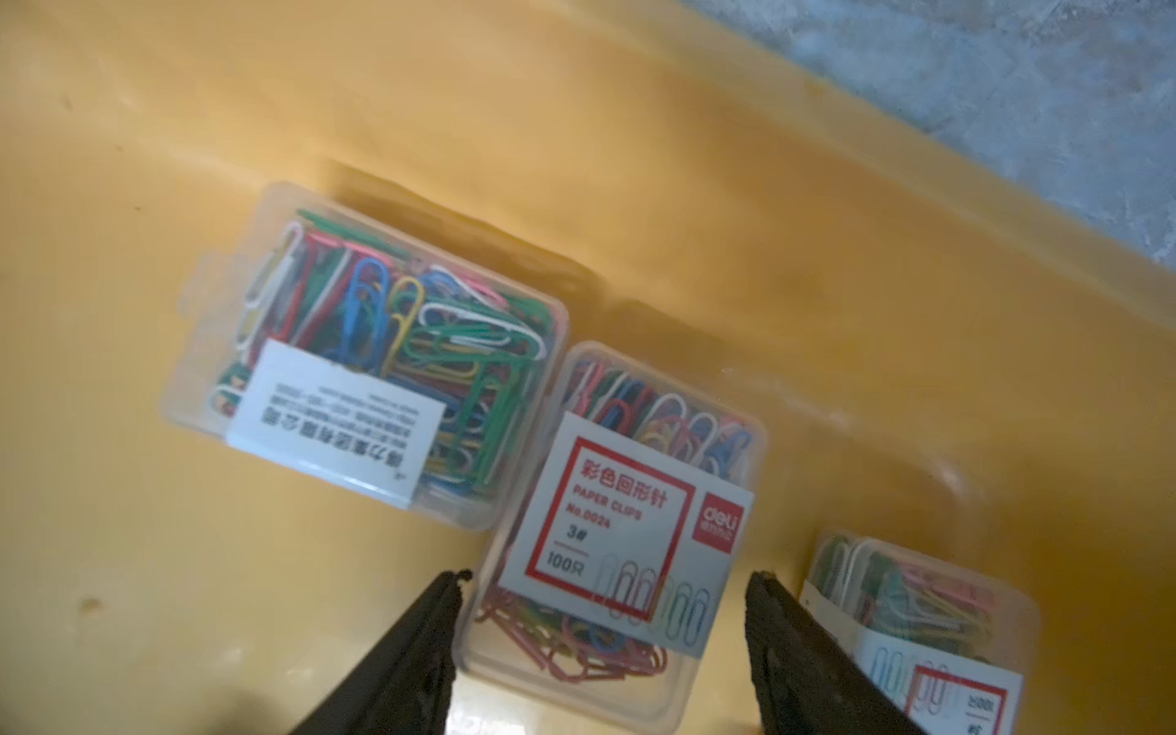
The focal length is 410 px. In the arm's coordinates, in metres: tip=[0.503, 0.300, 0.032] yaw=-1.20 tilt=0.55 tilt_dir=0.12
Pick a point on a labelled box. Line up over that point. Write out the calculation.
Labelled box: at (612, 529)
Spot straight below the gripper: (600, 599)
Error right in the image ~ 0.001 m
Error up in the image ~ 0.017 m
Image right, in the arm's axes = (cos(yaw), sin(yaw)) = (cos(-1.20), sin(-1.20)) = (0.362, -0.932)
Image up, in the arm's axes = (-sin(yaw), cos(yaw)) = (0.932, 0.362)
Move = error right * image right + error up * image up = 0.001 * (0.362, -0.932) + 0.017 * (0.932, 0.362) = (0.016, 0.005) m
Goal = tip + move = (0.503, 0.300) + (0.016, 0.005) = (0.519, 0.305) m
Length of the move = sqrt(0.016**2 + 0.005**2) = 0.017 m
Lined up before the move (within 0.02 m)? 0.017 < 0.02, so yes
